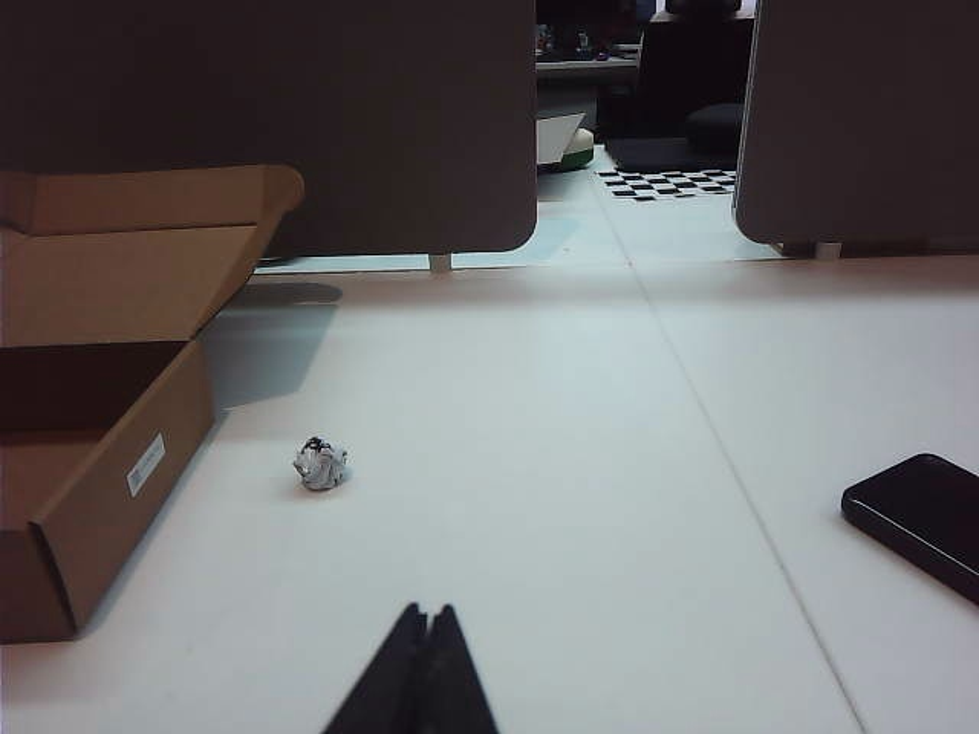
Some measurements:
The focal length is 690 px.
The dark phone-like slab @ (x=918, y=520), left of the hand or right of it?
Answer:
My answer: right.
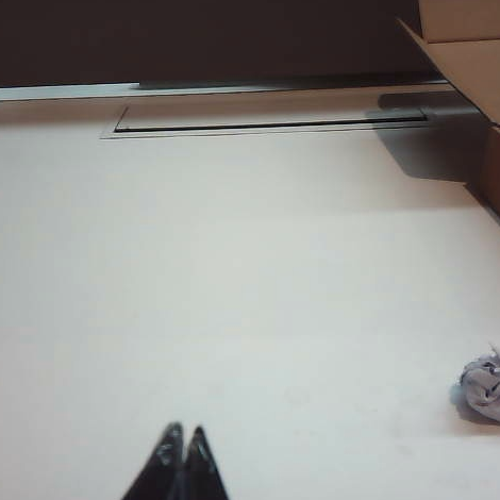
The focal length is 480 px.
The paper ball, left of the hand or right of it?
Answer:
My answer: right.
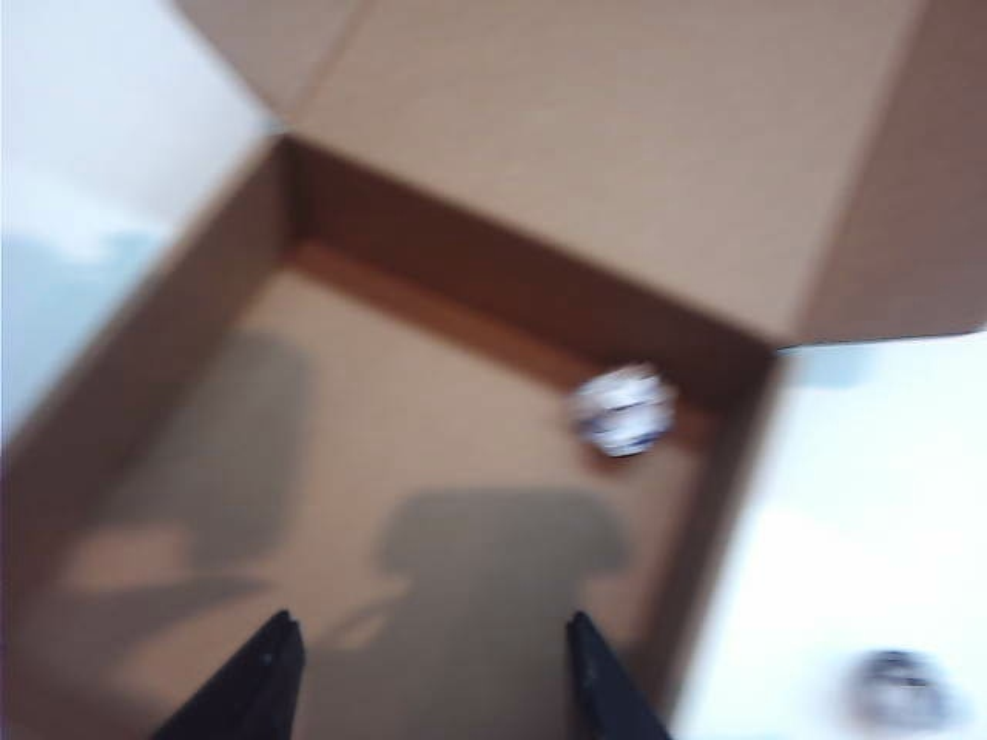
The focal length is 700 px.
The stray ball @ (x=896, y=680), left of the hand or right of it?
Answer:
My answer: right.
